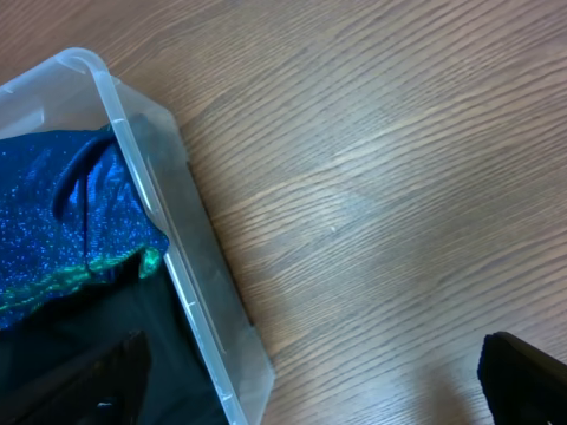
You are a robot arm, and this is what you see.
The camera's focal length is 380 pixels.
What's the z-distance of the surface at (0, 315) from the camera? Answer in cm. Roughly is fine. Number only.
Answer:
36
What's the camera depth reading for the surface at (393, 175)? Answer in cm. Roughly is fine. Number only.
Answer:
40
Along the viewing direction, how far away is the surface at (92, 103)? Answer in cm. Roughly is fine. Number only.
Answer:
40
Depth estimate for the surface at (151, 234), please. Answer in cm. Roughly is fine. Number only.
Answer:
32
What's the range from the camera to the surface at (525, 65)? Answer in cm. Roughly is fine. Number only.
Answer:
36
